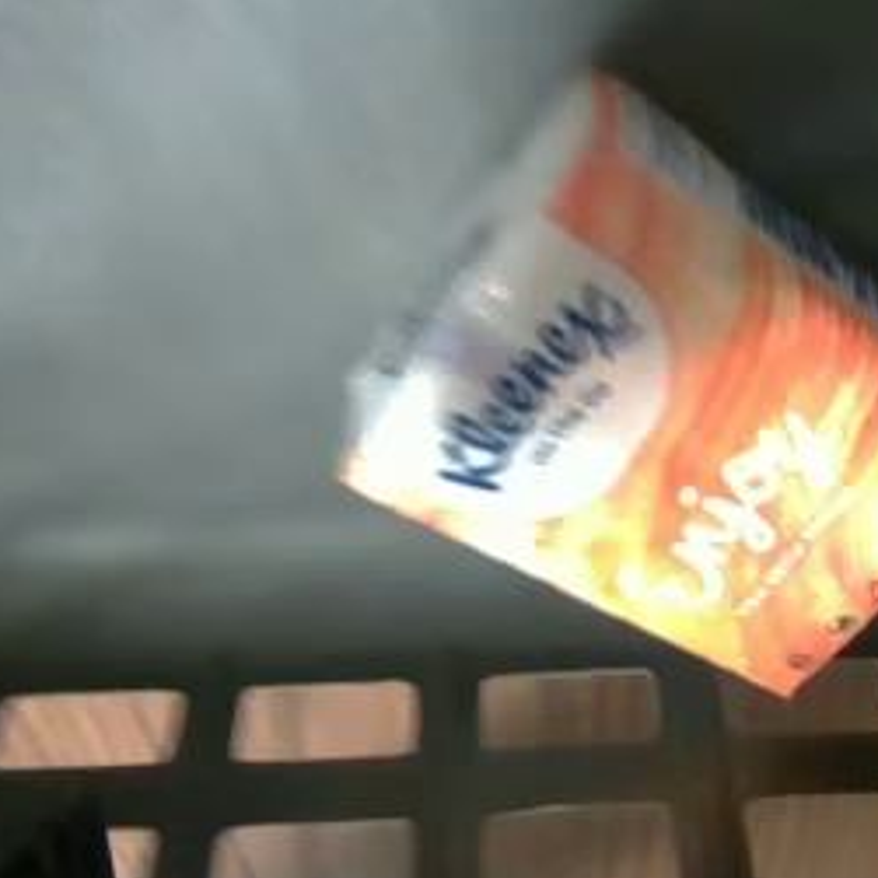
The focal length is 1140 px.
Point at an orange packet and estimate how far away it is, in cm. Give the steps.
Location: (662, 411)
Opposite edges: (561, 585), (826, 246)
Size in pixels = √((826 − 561)² + (585 − 246)²) = 430 px
Real size ≈ 4.6 cm
Depth = focal length × real size ÷ size in pixels = 1140 × 4.6 ÷ 430 = 12.2 cm
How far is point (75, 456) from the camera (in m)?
0.162
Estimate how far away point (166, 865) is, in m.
0.150
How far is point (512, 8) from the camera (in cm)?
12.5
